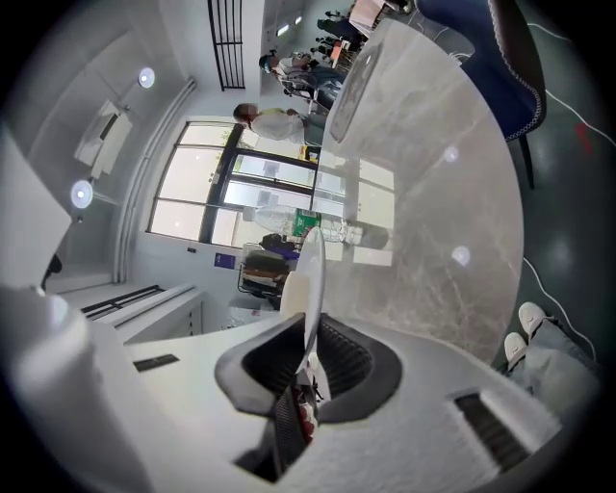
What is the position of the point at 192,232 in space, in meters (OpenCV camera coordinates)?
(-2.857, -0.274, 2.957)

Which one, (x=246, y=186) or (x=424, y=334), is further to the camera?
(x=246, y=186)

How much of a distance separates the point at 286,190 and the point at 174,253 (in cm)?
310.3

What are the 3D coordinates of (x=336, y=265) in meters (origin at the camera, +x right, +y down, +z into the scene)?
(0.067, 0.055, 0.365)

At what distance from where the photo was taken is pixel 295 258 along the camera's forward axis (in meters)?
2.900

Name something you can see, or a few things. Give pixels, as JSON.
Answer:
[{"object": "plate", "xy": [313, 275]}]

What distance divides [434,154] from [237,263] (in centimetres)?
334.1

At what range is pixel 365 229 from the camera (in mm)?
263

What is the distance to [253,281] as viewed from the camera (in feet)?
8.723

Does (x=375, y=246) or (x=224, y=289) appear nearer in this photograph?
(x=375, y=246)

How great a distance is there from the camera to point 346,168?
0.383m

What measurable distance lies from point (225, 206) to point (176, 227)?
55.29 inches

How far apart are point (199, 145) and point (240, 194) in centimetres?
202.4

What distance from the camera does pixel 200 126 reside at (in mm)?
3021

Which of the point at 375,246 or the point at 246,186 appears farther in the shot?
the point at 246,186

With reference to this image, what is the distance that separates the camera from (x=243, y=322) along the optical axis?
8.238ft

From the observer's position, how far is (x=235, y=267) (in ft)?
9.609

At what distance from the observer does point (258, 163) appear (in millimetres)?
3428
